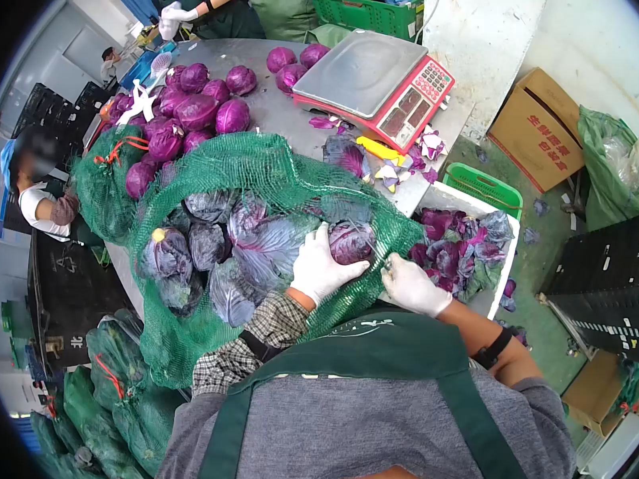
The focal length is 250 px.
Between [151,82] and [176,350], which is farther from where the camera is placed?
[151,82]

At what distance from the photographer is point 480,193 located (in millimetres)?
965

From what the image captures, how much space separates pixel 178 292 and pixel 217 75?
0.828 metres

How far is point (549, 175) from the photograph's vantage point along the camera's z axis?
927 mm

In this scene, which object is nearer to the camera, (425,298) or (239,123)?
(425,298)

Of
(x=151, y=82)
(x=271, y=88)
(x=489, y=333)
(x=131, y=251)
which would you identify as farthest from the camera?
(x=151, y=82)

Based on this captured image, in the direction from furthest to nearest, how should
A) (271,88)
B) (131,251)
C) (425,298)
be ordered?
(271,88)
(131,251)
(425,298)

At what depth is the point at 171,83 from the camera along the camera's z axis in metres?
0.761

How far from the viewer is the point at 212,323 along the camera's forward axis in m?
0.535

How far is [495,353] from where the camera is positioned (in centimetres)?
26.3

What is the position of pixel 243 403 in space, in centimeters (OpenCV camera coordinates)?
(-6.9, 14.1, 17.1)

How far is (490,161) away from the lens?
121.6cm

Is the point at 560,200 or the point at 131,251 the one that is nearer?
the point at 131,251

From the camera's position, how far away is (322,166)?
51.3cm

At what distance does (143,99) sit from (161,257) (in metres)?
0.835

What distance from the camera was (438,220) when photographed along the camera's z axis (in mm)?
796

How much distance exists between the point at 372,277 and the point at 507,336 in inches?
11.27

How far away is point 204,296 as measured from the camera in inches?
21.49

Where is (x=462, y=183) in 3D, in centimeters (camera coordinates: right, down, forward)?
(67.9, -27.1, 100.5)

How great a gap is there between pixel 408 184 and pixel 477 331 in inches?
13.12

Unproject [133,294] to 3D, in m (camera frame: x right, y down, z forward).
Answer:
(-0.711, 0.204, 0.711)

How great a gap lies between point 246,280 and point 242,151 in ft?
0.808

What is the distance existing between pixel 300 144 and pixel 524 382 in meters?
0.650
